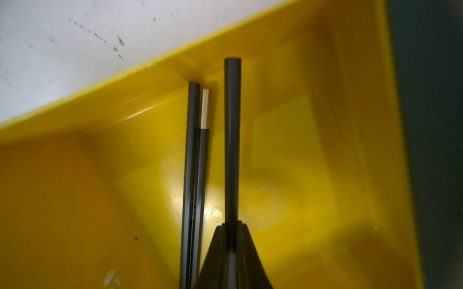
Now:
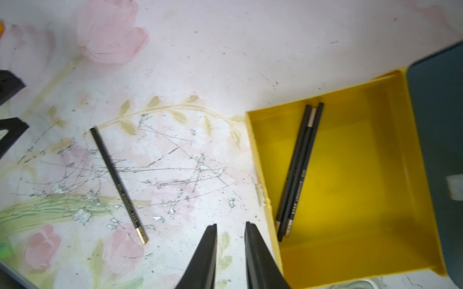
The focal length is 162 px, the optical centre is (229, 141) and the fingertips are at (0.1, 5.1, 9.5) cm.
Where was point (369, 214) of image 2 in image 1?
[317, 238]
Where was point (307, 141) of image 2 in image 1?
[202, 156]
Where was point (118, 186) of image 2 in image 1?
out of view
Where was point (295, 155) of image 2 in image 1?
[187, 184]
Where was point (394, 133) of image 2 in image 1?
[345, 110]
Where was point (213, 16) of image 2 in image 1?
out of view
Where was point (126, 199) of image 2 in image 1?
out of view
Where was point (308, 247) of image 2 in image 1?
out of view
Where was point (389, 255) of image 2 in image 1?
out of view
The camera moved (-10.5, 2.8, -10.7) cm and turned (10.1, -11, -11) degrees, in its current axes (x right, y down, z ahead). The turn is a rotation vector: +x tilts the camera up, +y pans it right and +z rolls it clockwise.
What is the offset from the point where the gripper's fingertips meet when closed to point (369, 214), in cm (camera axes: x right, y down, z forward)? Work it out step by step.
Same point in image 1: (317, 238)
Lens distortion: small
Corrected for the turn = (317, 238) rotated by (-10.1, 11, 11) degrees = (351, 325)
Disparity in y = 325 − 214 = 111 px
Pixels from centre = 325 − 141 = 184 px
Depth = (focal length × move down − pixels from centre × move ahead) / disparity = (162 × 2.8 − 184 × (-10.7)) / 111 = (453.6 − (-1968.8)) / 111 = 2422.4 / 111 = 21.8 cm
Right of the camera ≈ 18.9 cm
Down from the camera ≈ 9.3 cm
From the fingertips = (right, down, depth) − fingertips = (18.9, 9.3, 21.8) − (0.1, 5.1, 9.5) = (18.8, 4.2, 12.3) cm
Between the fingers? no
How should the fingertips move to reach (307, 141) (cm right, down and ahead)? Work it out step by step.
Same point in image 1: (202, 156)
Lens distortion: small
Corrected for the turn = (202, 156) rotated by (-10.1, 11, 11) degrees = (228, 182)
Disparity in x = 228 − 307 = -79 px
Pixels from centre = 228 − 229 = -1 px
Depth = (focal length × move right − pixels from centre × move ahead) / disparity = (162 × (-10.5) − (-1) × (-10.7)) / (-79) = (-1701 − 10.7) / (-79) = -1711.7 / (-79) = 21.7 cm
Right of the camera = (x − centre x) × depth / focal length = (307 − 229) × 21.7 / 162 = 10.4 cm
Down from the camera = (y − centre y) × depth / focal length = (141 − 141) × 21.7 / 162 = 0.0 cm
From the fingertips = (right, down, depth) − fingertips = (10.4, 0.0, 21.7) − (0.1, 5.1, 9.5) = (10.3, -5.1, 12.2) cm
Between the fingers? no
